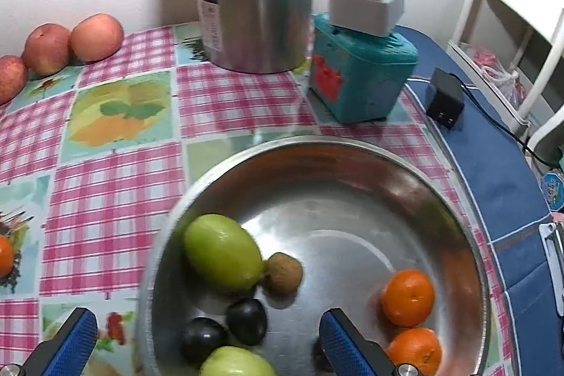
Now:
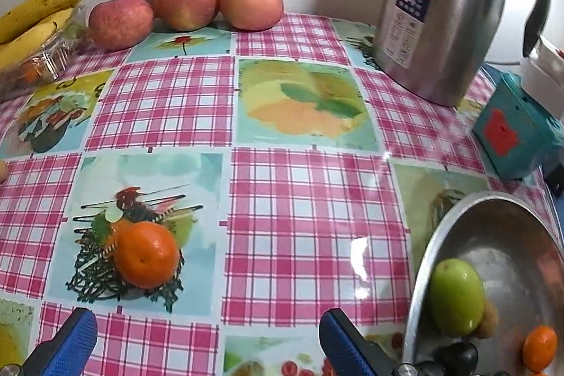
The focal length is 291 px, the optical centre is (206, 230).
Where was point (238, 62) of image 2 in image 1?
[77, 94]
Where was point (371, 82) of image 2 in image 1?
[187, 76]
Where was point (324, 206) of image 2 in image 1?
[112, 197]
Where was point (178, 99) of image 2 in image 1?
[29, 138]
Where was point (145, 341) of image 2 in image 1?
[2, 316]
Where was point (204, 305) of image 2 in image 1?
[31, 285]
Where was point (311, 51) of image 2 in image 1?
[141, 64]
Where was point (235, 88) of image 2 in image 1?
[66, 119]
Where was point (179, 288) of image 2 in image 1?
[18, 275]
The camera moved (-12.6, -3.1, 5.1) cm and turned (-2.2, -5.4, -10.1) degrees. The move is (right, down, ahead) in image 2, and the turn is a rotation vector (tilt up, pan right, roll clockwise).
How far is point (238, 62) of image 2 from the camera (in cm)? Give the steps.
Same point in image 1: (77, 94)
Lens distortion: too large to triangulate
Estimated depth ≈ 24.9 cm
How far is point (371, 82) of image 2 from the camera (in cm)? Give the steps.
Same point in image 1: (187, 76)
Lens distortion: too large to triangulate
Estimated depth ≈ 22.6 cm
